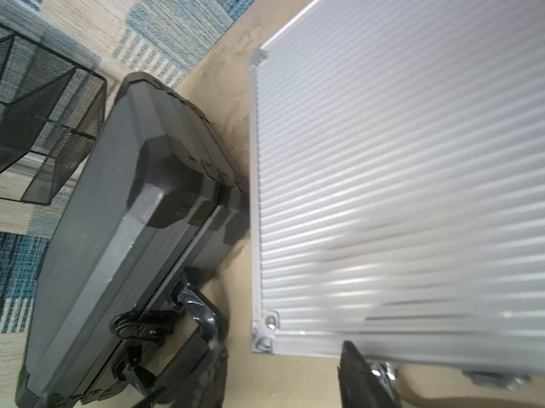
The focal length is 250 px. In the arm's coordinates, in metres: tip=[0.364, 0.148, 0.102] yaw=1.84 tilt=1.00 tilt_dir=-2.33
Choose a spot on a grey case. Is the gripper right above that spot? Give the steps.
Grey case: at (154, 219)
Going straight down, the gripper lands at: (322, 349)
Gap right in the picture ≈ -0.118 m
Gap up in the picture ≈ 0.075 m
Picture right, in the arm's axes = (cos(yaw), sin(yaw)) = (cos(1.84), sin(1.84)) = (-0.266, 0.964)
Picture up, in the arm's axes = (-sin(yaw), cos(yaw)) = (-0.964, -0.266)
Move = gap right × picture right + gap up × picture up = -0.118 × (-0.266, 0.964) + 0.075 × (-0.964, -0.266) = (-0.041, -0.134) m
Goal = tip + move = (0.364, 0.148) + (-0.041, -0.134) = (0.323, 0.014) m
Distance to move = √((-0.041)² + (-0.134)²) = 0.140 m
Lined up (within 0.02 m)? 0.140 ≥ 0.02, so no
